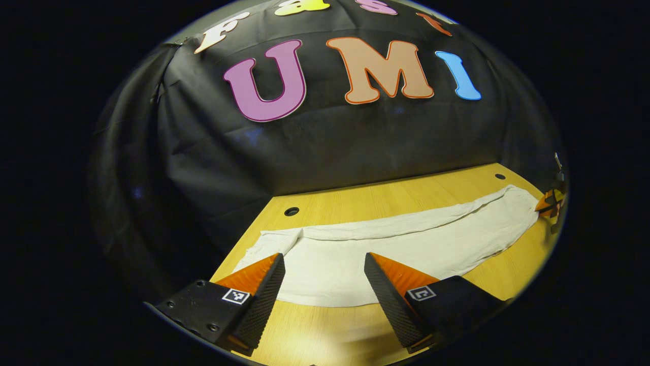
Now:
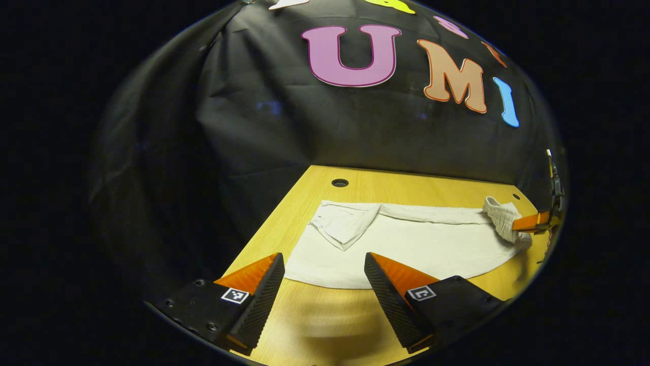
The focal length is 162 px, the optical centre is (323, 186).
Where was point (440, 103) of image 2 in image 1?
[371, 105]
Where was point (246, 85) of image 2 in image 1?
[195, 139]
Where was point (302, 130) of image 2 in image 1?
[251, 169]
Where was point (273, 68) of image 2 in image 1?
[211, 120]
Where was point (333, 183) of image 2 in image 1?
[286, 212]
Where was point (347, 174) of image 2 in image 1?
[300, 201]
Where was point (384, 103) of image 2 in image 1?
[310, 126]
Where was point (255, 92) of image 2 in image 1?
[204, 144]
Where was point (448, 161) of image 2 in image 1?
[404, 161]
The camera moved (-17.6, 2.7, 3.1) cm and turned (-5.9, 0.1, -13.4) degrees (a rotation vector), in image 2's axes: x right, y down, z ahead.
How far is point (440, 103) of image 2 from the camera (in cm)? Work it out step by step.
Match in image 1: (371, 105)
Lens distortion: too large to triangulate
Estimated depth ≈ 37.4 cm
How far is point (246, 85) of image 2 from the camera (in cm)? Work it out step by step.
Match in image 1: (195, 139)
Lens distortion: too large to triangulate
Estimated depth ≈ 42.0 cm
